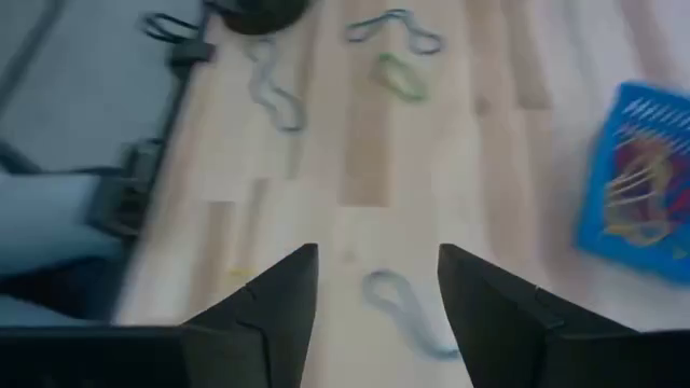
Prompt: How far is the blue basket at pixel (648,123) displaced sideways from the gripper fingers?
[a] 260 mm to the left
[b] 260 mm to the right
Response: [b]

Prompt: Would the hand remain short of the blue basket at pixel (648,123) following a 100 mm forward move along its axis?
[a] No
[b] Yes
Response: [b]

